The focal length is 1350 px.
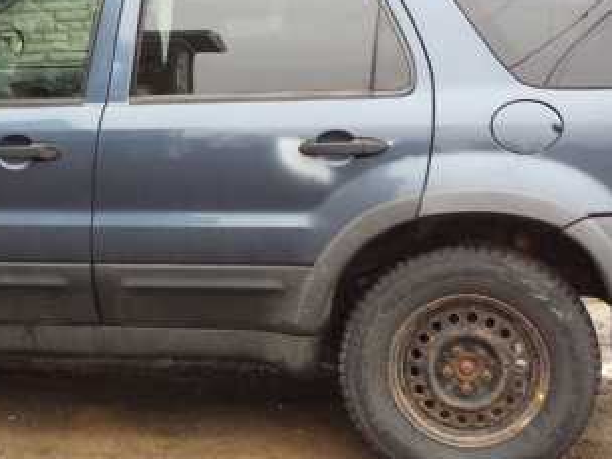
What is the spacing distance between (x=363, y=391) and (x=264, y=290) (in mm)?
452

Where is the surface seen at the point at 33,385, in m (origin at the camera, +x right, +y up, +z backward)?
(-1.12, -0.64, -5.47)

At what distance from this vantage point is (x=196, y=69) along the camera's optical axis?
14.6 feet

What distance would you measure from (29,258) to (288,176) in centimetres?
90

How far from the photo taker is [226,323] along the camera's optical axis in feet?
14.7

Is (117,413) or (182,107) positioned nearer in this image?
(182,107)

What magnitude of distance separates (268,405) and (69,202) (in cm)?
138

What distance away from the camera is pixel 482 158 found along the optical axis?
4293 mm

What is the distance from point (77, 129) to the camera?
438 centimetres

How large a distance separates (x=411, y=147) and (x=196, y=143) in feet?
2.23

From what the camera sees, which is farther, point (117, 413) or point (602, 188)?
point (117, 413)

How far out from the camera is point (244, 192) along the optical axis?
434cm

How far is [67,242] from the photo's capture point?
4.40 m

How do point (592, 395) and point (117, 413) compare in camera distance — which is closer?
point (592, 395)

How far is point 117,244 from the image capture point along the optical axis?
173 inches

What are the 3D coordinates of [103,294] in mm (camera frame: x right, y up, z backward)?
(-670, -218, -4450)

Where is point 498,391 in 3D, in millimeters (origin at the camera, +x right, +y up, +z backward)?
(602, -514, -4392)

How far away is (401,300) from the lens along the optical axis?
4.36 meters

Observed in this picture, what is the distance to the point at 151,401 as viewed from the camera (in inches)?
211

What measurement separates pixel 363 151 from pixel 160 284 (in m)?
0.79

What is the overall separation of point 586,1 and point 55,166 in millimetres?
1770
